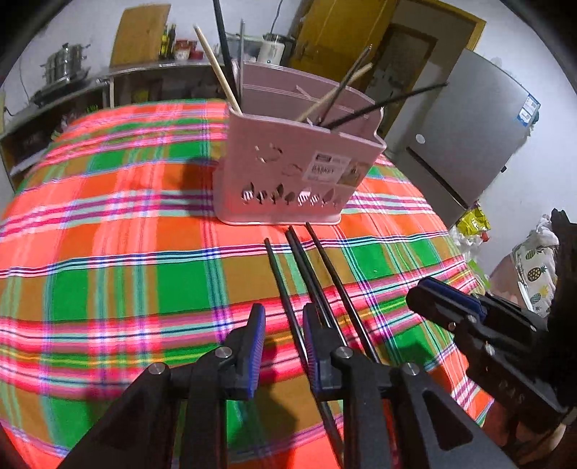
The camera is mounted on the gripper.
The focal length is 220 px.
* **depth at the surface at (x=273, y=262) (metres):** 0.198
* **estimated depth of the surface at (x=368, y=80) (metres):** 2.476
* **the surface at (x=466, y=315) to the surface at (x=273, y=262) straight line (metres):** 0.160
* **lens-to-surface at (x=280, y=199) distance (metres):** 0.211
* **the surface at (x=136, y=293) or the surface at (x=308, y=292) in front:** surface at (x=136, y=293)
